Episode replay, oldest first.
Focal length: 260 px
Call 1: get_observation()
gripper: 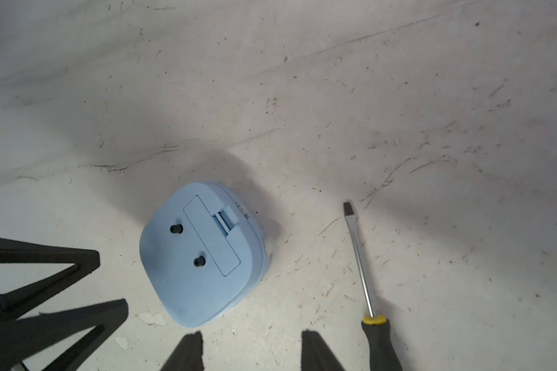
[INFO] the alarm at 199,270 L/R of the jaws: left
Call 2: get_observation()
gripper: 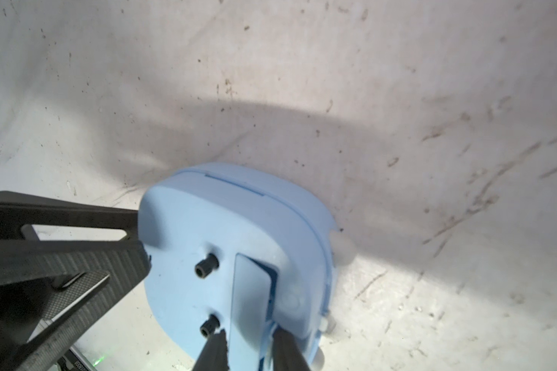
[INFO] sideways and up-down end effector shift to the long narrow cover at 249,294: right: 0.0 cm and up: 1.8 cm
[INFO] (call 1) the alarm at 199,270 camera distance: 18.8 cm
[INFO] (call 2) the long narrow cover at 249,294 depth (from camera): 9.2 cm
